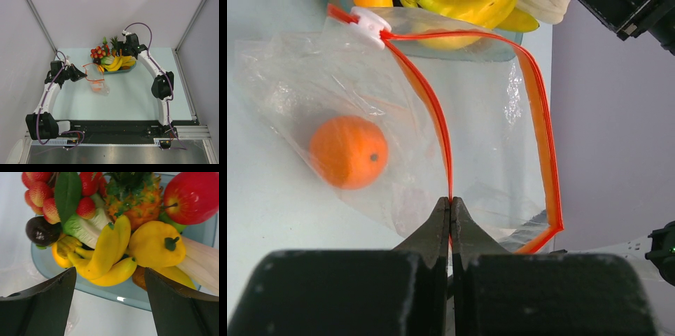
Prompt: Between the zip-top bag at pixel [297, 77] and the orange at pixel [348, 152], what's the distance? [inches] Tell me briefly.
Response: roughly 3.5 inches

Prompt: Please compute the straight-line distance between the spot at [626, 197] and the spot at [574, 213]. [inches] Tell me briefly.
Response: That's roughly 6.5 inches.

Prompt: In terms of distance to the camera, which is greater: the zip-top bag at pixel [297, 77] or the spot at [593, 157]? Tell me briefly.
Response: The spot at [593, 157] is more distant.

Prompt: How long would a straight line from the spot at [384, 322] to the spot at [593, 157] be? [inches] Tell me briefly.
Response: Roughly 36.2 inches.

Prompt: Range to the orange at pixel [348, 152]? [inches] Tell me briefly.
Response: Estimated at 10.8 inches.

Prompt: how far away is the spot at [384, 322] from the camera in this shot
[inches] Tell me briefly.
Response: Around 1.2 inches.

Prompt: Kindly provide the distance between the spot at [576, 141] and the spot at [387, 299]. [inches] Tell me briefly.
Response: About 36.3 inches, straight-line.

Prompt: What is the distance between the camera and the spot at [387, 299]? [inches] Tell me briefly.
Response: 1.2 inches or so.

